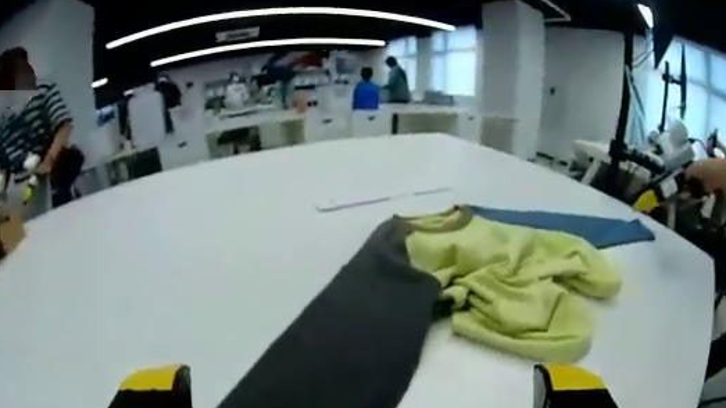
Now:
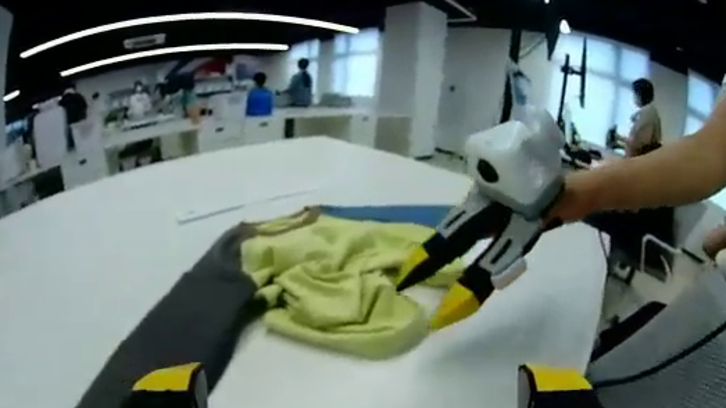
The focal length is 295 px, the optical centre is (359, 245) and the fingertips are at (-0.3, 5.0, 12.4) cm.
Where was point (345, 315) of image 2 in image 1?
[533, 322]
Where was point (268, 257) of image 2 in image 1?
[450, 256]
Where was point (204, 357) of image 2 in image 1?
[394, 356]
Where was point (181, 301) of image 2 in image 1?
[355, 297]
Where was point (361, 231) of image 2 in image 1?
[524, 235]
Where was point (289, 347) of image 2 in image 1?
[475, 350]
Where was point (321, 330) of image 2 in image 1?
[509, 336]
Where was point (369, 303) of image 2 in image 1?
[551, 310]
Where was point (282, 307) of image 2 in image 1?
[467, 309]
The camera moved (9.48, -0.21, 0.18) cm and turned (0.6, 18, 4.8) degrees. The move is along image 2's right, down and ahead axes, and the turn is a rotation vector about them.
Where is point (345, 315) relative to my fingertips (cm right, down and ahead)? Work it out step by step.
Match in image 1: (533, 322)
Lens distortion: too large to triangulate
Depth by eye ≈ 25.6 cm
Right of the camera ≈ -1.3 cm
Down from the camera ≈ 6.2 cm
From the fingertips = (right, down, depth) - fingertips = (-1.3, 6.2, 25.6) - (-0.3, 5.0, 12.4) = (-1.0, 1.2, 13.2) cm
Would closing now pinch that exact spot? no
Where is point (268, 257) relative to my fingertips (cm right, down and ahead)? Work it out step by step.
Match in image 1: (450, 256)
Lens distortion: too large to triangulate
Depth by eye ≈ 30.2 cm
Right of the camera ≈ -9.6 cm
Down from the camera ≈ 1.3 cm
From the fingertips = (right, down, depth) - fingertips = (-9.6, 1.3, 30.2) - (-0.3, 5.0, 12.4) = (-9.3, -3.7, 17.8) cm
Would closing now pinch that exact spot? no
